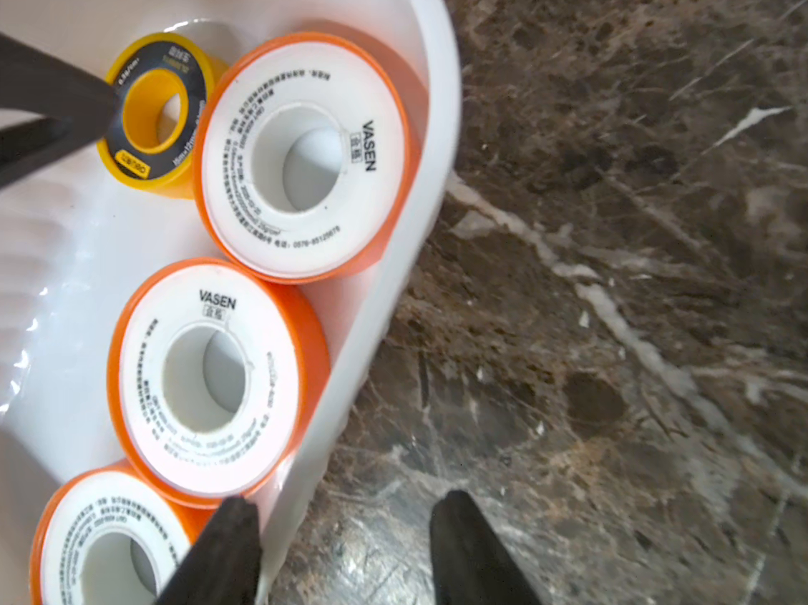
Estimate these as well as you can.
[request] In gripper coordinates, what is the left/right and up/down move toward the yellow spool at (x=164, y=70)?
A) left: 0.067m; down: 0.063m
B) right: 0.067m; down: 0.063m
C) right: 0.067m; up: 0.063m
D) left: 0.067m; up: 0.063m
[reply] D)
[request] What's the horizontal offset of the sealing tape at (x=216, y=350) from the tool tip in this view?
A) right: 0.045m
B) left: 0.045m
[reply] B)
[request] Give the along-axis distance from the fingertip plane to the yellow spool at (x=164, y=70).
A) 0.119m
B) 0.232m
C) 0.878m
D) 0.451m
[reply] A)
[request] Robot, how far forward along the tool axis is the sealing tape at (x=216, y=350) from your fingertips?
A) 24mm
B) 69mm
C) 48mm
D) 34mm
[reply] B)
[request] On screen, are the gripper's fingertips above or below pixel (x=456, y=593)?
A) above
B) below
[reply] A)
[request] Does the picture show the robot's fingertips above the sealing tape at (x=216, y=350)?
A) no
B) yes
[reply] A)
